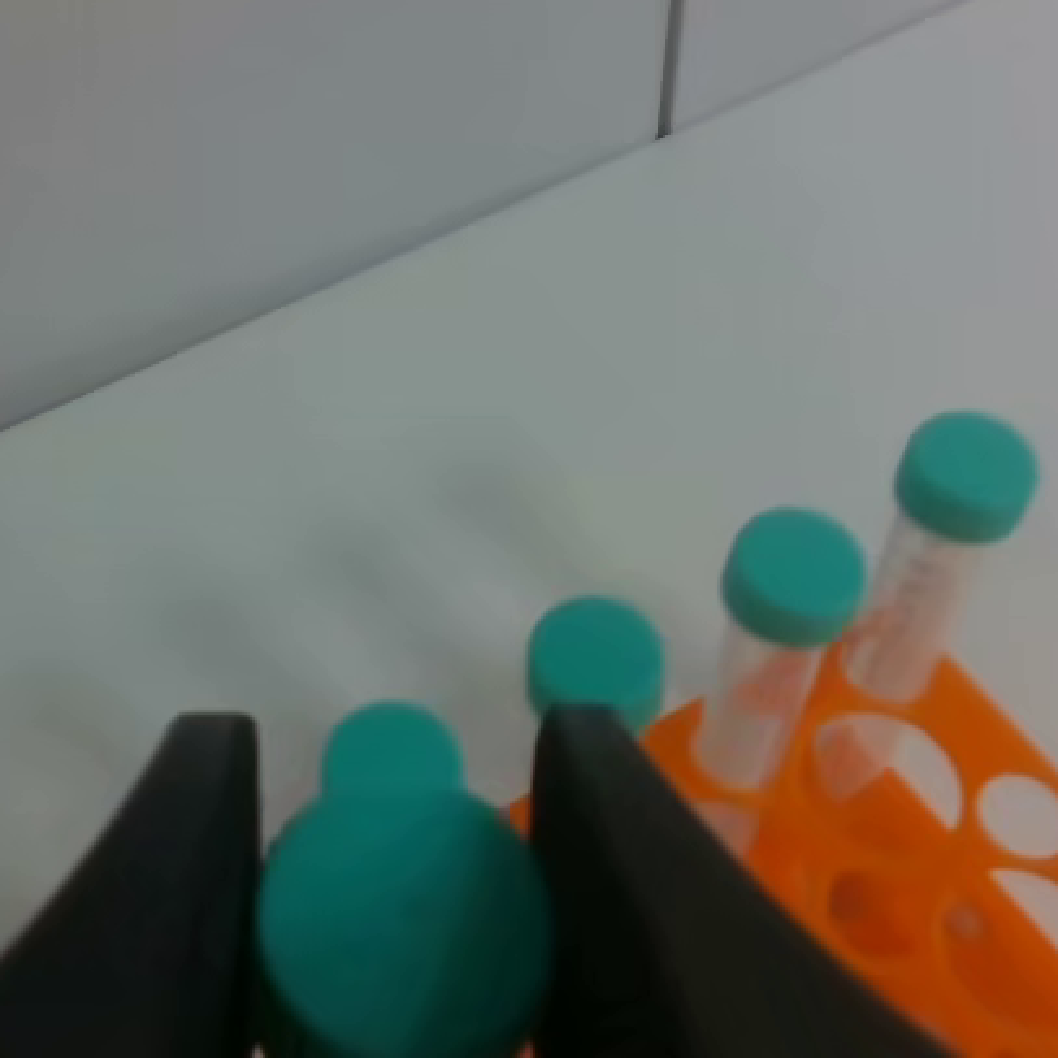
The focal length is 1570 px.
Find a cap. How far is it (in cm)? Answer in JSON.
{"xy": [593, 648], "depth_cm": 23.6}
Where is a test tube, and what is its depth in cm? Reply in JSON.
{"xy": [970, 466], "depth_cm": 25.6}
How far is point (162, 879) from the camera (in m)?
0.094
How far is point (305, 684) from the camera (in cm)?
37.2
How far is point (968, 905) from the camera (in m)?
0.311
